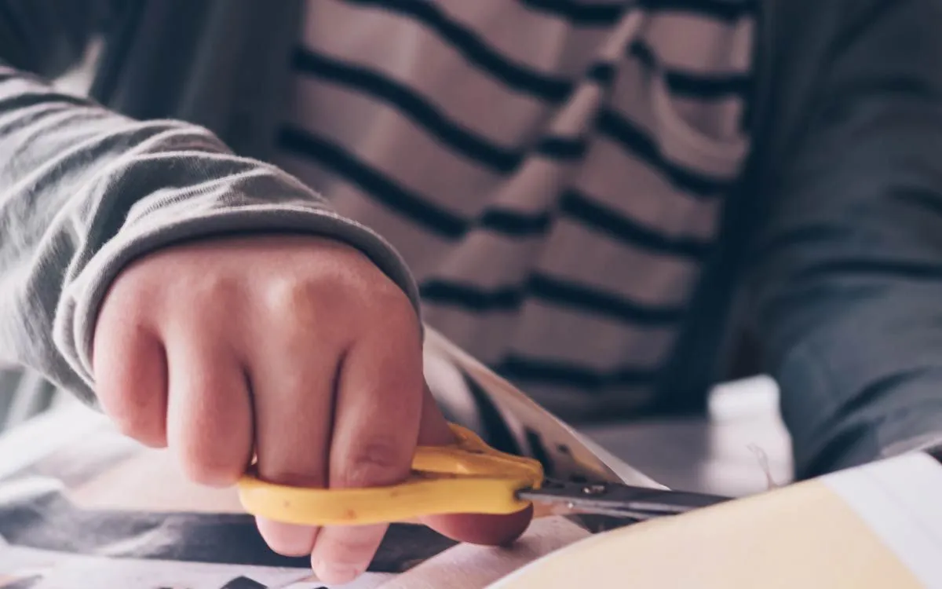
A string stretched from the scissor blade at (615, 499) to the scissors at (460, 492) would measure 43 mm.
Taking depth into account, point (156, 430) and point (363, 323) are 55 mm apart.
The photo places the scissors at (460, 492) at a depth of 314 mm.
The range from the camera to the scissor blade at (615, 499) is 330 mm.
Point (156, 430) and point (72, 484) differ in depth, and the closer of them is point (156, 430).
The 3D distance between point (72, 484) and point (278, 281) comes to 147 mm.
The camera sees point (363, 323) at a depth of 303 mm.
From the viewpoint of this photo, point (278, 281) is 302 mm away.
